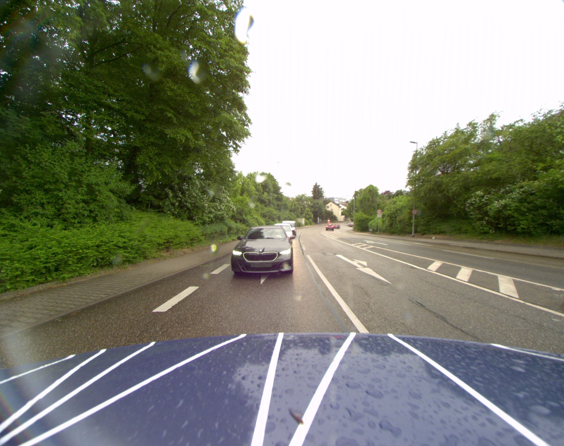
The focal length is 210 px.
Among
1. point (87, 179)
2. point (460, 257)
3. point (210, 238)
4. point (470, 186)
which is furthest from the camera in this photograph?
point (470, 186)

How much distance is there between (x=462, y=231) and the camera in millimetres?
17652

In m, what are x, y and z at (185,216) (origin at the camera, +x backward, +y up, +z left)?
(-12.58, 0.39, 5.72)

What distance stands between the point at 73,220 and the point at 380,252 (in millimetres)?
12870

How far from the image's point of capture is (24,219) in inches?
214

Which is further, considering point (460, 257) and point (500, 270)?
point (460, 257)

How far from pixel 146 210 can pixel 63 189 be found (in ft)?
19.4

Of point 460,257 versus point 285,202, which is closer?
point 460,257

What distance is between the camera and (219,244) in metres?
14.0

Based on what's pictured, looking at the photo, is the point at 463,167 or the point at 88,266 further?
the point at 463,167

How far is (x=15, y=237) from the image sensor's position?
16.6ft

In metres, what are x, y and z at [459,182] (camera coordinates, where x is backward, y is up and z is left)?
(-16.16, 3.06, -13.35)

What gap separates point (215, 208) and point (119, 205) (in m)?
6.32

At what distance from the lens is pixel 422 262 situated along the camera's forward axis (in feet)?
28.6

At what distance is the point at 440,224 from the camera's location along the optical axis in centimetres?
2037

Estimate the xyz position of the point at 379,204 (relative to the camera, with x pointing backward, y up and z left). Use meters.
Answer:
(-49.17, 4.27, -22.24)

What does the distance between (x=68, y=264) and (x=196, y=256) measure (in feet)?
16.8

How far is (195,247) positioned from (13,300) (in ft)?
22.6

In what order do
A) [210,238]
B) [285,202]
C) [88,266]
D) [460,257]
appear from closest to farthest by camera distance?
1. [88,266]
2. [460,257]
3. [210,238]
4. [285,202]

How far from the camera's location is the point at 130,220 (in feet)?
27.4

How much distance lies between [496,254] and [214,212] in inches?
643

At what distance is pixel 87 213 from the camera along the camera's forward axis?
630 centimetres

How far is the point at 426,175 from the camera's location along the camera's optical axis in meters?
18.9
